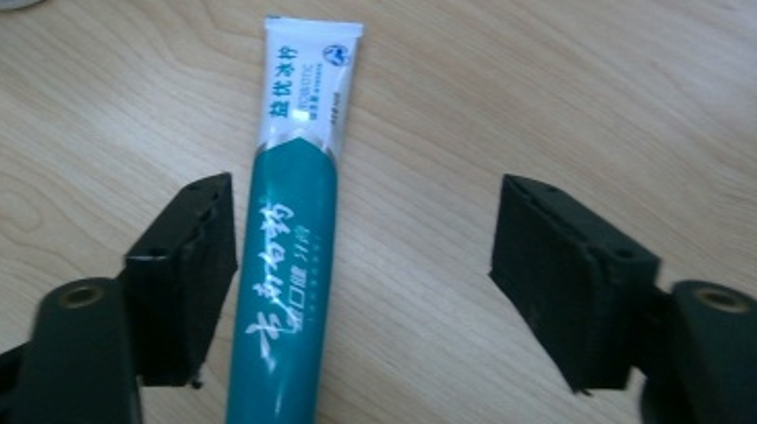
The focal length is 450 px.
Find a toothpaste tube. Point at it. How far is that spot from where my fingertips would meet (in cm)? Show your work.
Where the fingertips would meet: at (361, 210), depth ≈ 11.2 cm
Toothpaste tube: at (294, 238), depth ≈ 16.4 cm
Ahead = object depth − fingertip depth = 16.4 − 11.2 = 5.2 cm
Right of the fingertips ≈ -2.0 cm
Down from the fingertips ≈ 1.4 cm
Total distance = √(ahead² + right² + down²) = √(5.2² + (-2.0)² + 1.4²) = 5.7 cm
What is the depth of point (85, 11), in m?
0.218
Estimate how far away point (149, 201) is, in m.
0.188
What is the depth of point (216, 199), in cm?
8.7
